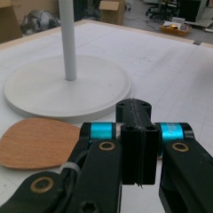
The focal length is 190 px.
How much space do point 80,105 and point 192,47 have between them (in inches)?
16.09

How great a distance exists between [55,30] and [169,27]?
270.9cm

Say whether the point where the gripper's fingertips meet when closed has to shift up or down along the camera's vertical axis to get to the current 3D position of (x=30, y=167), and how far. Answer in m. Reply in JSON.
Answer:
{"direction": "down", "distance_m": 0.053}

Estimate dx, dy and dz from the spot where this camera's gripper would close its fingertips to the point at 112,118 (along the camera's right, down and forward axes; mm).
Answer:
(-6, 10, 154)

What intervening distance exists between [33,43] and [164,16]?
373.9cm

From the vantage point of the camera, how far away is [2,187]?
7.06 inches

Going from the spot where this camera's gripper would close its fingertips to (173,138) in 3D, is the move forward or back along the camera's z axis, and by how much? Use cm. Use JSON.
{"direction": "back", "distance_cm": 4.2}

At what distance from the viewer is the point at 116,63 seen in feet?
1.339

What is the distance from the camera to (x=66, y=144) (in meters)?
0.215

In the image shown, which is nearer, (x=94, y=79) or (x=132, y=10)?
(x=94, y=79)

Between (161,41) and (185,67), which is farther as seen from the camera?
(161,41)

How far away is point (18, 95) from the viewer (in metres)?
0.281

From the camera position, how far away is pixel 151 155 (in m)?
0.070

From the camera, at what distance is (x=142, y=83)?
0.351m

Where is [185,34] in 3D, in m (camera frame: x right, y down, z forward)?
(1.180, -1.086, 2.834)

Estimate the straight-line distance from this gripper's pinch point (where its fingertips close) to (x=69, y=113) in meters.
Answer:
0.153

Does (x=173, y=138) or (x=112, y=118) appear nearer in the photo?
(x=173, y=138)

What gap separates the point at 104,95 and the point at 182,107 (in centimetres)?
12.2

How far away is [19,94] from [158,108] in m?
0.207

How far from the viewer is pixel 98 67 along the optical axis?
37.4 centimetres

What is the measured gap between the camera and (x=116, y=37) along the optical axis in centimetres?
56.0

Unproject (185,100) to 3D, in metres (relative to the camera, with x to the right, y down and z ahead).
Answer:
(0.128, -0.009, 0.308)

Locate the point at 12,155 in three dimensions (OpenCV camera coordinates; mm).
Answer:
(-97, 50, 200)

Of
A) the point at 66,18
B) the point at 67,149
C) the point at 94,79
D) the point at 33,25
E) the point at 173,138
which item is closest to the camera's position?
the point at 173,138

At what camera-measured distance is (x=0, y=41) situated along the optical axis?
6.940 ft

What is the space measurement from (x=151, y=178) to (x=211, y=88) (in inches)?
12.91

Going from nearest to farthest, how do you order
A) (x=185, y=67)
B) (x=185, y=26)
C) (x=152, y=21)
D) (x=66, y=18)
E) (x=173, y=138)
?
(x=173, y=138)
(x=66, y=18)
(x=185, y=67)
(x=185, y=26)
(x=152, y=21)
